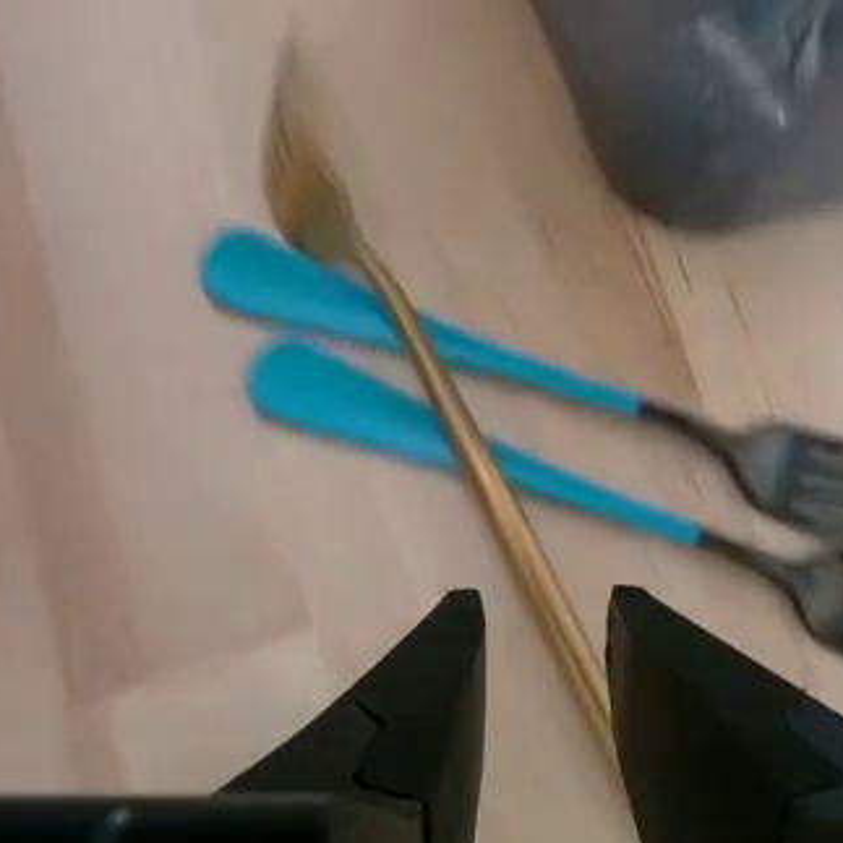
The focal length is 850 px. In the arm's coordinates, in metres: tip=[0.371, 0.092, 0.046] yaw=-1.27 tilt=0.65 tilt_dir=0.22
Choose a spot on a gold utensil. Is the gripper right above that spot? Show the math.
Gold utensil: pixel (314, 220)
Going straight down, the gripper lands at: (508, 654)
Error right in the picture ≈ -0.043 m
Error up in the picture ≈ 0.094 m
Picture right, in the arm's axes = (cos(yaw), sin(yaw)) = (cos(-1.27), sin(-1.27)) = (0.296, -0.955)
Picture up, in the arm's axes = (-sin(yaw), cos(yaw)) = (0.955, 0.296)
Move = error right × picture right + error up × picture up = -0.043 × (0.296, -0.955) + 0.094 × (0.955, 0.296) = (0.077, 0.069) m
New position = tip + move = (0.371, 0.092) + (0.077, 0.069) = (0.448, 0.161) m
Length of the move = √(0.077² + 0.069²) = 0.103 m
Lined up (within 0.02 m)? 0.103 ≥ 0.02, so no
